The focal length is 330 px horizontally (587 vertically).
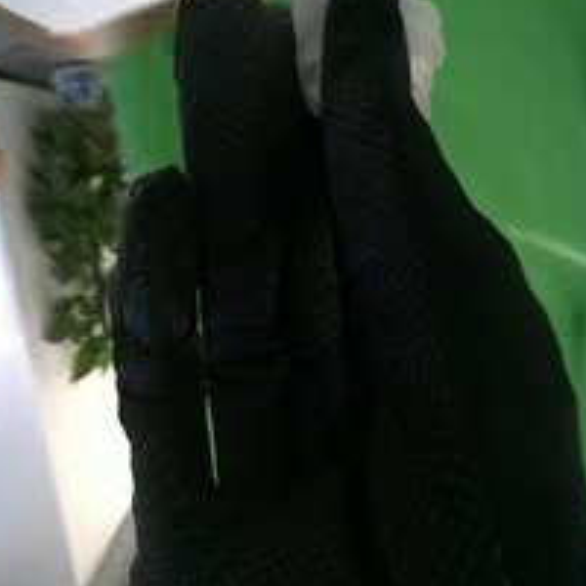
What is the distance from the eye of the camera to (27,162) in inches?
95.35

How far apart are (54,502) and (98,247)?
3.691 ft

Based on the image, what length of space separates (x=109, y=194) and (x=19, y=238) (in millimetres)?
614

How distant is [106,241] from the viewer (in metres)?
2.62

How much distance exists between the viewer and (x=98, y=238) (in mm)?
2606

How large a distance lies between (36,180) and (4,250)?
0.37 meters

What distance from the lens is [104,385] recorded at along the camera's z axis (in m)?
2.92

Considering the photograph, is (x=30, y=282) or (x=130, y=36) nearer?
(x=130, y=36)

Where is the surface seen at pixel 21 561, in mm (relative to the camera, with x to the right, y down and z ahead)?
(-2049, 1140, 2495)

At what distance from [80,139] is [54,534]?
5.569 ft

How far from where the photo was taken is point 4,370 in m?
2.37

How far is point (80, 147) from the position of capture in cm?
250.7

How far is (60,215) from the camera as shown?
251.3 centimetres

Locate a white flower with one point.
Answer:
(420, 36)

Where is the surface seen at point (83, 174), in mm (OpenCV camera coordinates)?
(-1613, -515, 2527)

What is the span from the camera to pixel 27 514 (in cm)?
247.2
